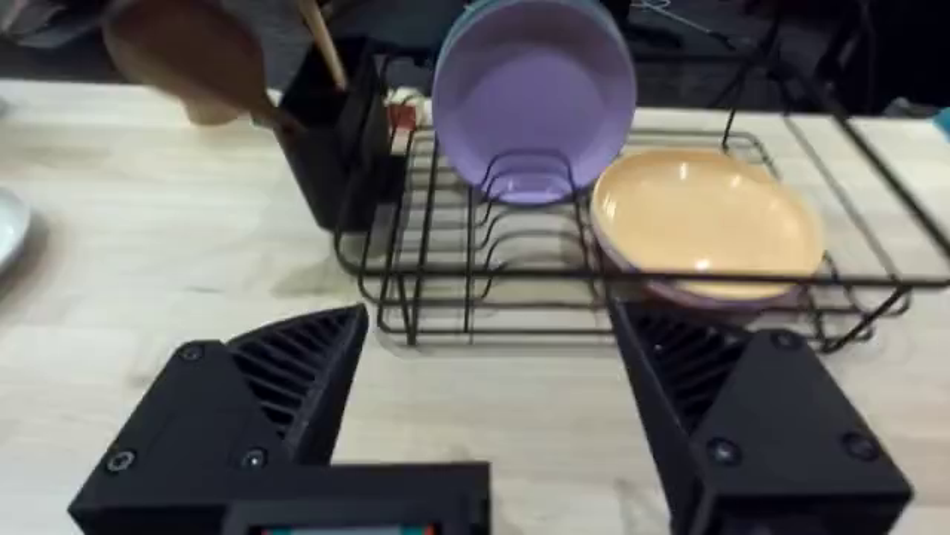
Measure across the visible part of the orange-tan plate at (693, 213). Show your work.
Actual size ≈ 17.9 cm
Edge pixels: (591, 207), (815, 215)
Size in the image = √((815 − 591)² + (215 − 207)²) = 224 px
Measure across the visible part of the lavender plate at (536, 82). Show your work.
Actual size ≈ 17.4 cm
Edge pixels: (434, 101), (634, 101)
Size in the image = 634 − 434 = 200 px
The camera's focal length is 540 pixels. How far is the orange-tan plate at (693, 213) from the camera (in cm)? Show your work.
Depth = focal length × actual size ÷ size in the image = 540 × 17.9 ÷ 224 = 43.2 cm
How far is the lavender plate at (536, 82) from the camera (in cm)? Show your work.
Depth = focal length × actual size ÷ size in the image = 540 × 17.4 ÷ 200 = 47.0 cm
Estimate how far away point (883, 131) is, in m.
0.625
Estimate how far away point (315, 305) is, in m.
0.429
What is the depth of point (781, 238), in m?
0.439
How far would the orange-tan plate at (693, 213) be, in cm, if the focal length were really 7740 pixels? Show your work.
Depth = focal length × actual size ÷ size in the image = 7740 × 17.9 ÷ 224 = 618.5 cm
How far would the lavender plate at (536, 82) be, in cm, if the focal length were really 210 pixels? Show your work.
Depth = focal length × actual size ÷ size in the image = 210 × 17.4 ÷ 200 = 18.3 cm
